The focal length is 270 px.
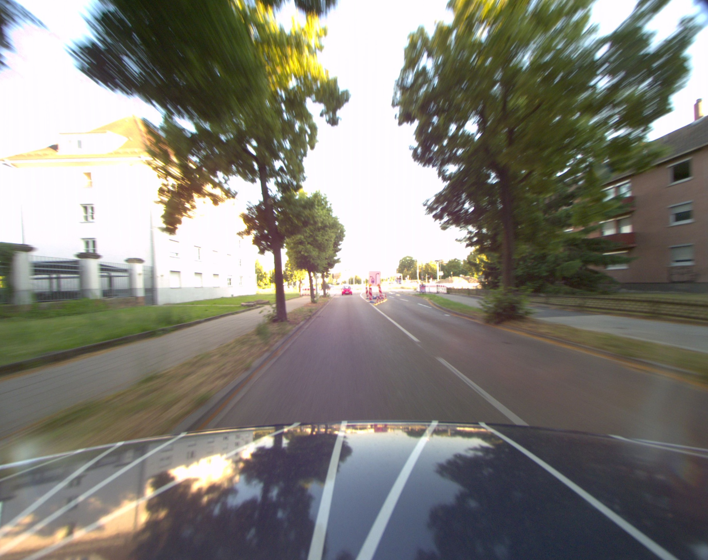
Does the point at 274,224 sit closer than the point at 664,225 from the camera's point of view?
Yes

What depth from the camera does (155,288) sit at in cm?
2067

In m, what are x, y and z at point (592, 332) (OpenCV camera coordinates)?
(6.85, 1.52, 7.94)

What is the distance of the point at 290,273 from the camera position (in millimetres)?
67944

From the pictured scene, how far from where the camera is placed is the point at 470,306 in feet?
54.1

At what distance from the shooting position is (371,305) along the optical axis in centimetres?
1971

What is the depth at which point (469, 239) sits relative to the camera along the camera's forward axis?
11.4 m

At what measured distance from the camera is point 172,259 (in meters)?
22.7

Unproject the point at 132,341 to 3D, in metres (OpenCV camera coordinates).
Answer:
(-6.18, 1.72, 7.19)

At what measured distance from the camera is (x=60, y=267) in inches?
652

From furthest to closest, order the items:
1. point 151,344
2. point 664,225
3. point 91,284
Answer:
point 664,225 > point 91,284 > point 151,344

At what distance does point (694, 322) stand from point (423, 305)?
1214cm

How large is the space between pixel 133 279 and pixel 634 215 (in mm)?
37654

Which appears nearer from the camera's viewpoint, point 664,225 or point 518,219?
point 518,219

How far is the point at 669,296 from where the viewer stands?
16997mm

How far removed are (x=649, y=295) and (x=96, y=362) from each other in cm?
2857

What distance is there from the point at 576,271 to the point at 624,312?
823cm

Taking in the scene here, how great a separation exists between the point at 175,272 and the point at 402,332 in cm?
2276

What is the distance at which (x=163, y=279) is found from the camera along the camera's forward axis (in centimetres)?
2139

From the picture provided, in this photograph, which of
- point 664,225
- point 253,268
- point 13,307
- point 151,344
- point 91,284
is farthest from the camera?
point 253,268

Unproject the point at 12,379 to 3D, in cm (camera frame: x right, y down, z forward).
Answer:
(-608, 176, 449)

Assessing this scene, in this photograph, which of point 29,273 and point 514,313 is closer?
point 514,313

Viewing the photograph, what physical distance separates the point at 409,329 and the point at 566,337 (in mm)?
4328
